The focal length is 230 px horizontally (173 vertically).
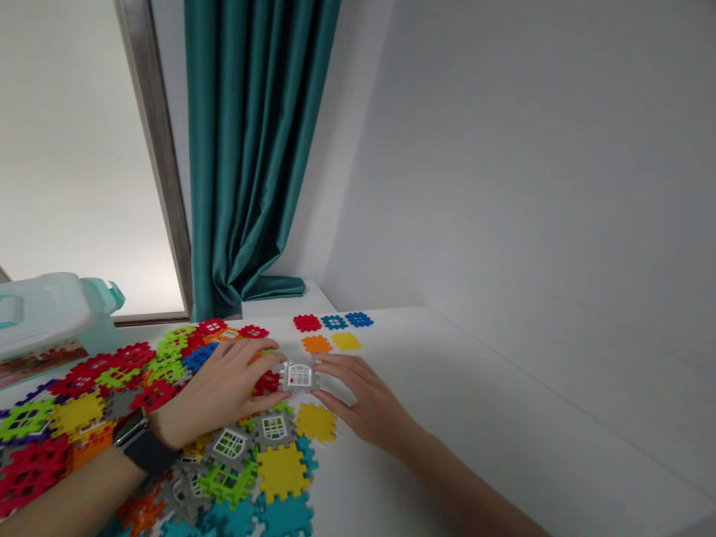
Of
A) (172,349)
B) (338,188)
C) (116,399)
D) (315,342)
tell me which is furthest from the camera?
(338,188)

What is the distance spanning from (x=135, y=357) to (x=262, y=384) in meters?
0.228

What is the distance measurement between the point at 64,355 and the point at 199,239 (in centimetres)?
58.1

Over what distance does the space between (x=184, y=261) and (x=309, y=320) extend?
771 mm

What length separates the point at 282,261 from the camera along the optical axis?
111.8cm

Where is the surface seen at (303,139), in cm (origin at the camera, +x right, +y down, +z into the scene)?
(-15.8, -51.8, 68.9)

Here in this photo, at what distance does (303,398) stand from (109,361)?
335 mm

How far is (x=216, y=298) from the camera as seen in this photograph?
3.330 feet

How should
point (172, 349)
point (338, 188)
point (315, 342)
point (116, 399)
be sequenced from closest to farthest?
point (116, 399) < point (172, 349) < point (315, 342) < point (338, 188)

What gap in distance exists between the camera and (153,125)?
563mm

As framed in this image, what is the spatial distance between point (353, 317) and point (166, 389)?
0.411m

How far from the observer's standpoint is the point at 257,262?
39.72 inches

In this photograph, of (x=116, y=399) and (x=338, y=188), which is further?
(x=338, y=188)

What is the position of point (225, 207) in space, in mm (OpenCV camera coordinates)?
(-431, -278, 696)

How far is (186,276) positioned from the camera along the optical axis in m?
0.929

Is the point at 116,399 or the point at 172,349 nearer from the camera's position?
the point at 116,399

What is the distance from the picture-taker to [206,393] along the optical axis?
0.703ft

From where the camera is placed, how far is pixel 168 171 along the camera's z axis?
65.4 cm

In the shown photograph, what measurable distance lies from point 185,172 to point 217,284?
608 millimetres

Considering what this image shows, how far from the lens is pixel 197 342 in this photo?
0.366 m

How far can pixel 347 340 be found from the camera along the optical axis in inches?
20.04

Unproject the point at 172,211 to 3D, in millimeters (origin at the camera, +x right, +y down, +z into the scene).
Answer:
(-695, -297, 734)

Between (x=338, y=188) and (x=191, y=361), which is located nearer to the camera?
(x=191, y=361)
